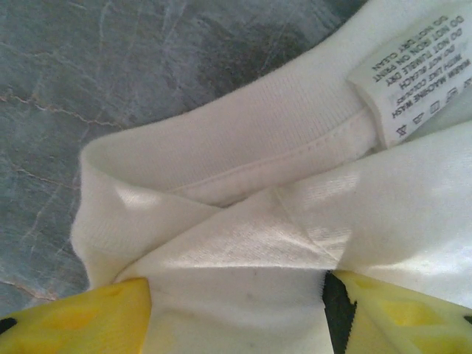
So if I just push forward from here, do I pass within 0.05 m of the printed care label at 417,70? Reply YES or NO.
NO.
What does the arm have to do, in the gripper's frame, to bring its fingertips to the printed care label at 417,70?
0.045 m to the right / 0.065 m up / 0.007 m forward.
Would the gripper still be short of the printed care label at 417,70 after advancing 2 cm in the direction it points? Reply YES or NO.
NO.
